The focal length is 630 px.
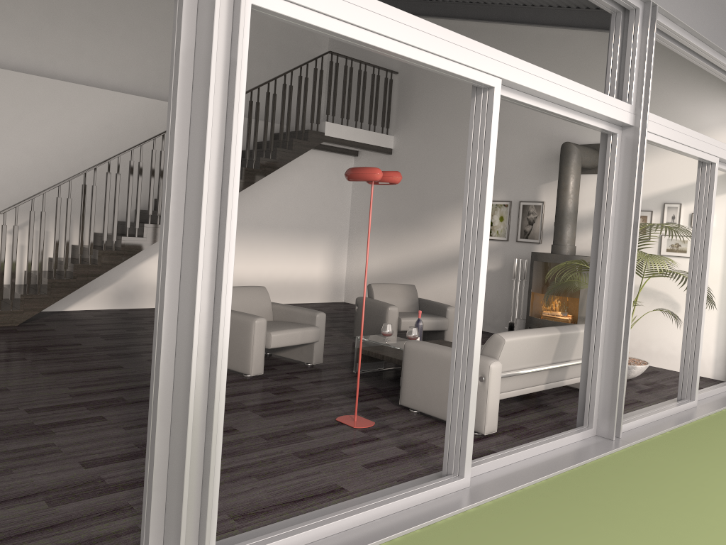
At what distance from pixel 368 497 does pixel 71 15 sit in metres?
8.62

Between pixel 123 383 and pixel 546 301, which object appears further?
pixel 546 301

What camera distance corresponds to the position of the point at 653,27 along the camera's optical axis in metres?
4.40

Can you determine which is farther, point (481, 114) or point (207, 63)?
point (481, 114)

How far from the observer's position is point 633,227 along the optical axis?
445 centimetres

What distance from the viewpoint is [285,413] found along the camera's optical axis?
455 cm

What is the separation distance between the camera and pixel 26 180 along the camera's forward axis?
794 centimetres

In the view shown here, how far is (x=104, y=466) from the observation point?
337 centimetres

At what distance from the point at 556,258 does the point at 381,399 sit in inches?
138

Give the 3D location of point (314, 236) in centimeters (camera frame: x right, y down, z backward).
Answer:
(-86, -20, -1107)

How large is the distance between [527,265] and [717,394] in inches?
112

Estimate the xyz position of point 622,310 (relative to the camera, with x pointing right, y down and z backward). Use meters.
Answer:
(1.81, 0.43, -4.39)

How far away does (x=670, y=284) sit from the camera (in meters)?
7.32

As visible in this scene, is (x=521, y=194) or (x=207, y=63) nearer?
(x=207, y=63)

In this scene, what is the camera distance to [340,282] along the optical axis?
11.6 metres

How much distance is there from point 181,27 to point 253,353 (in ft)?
12.0

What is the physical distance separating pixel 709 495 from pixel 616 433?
0.93 metres

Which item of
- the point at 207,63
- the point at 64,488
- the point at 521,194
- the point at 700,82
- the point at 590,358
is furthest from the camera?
the point at 521,194

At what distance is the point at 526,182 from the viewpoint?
28.9 feet

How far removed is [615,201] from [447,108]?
5828 mm

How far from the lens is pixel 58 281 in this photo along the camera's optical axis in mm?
7338

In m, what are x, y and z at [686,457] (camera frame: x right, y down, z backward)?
(2.18, 1.40, -4.22)

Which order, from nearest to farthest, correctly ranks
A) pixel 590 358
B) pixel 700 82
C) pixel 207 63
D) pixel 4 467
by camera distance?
pixel 207 63, pixel 4 467, pixel 590 358, pixel 700 82
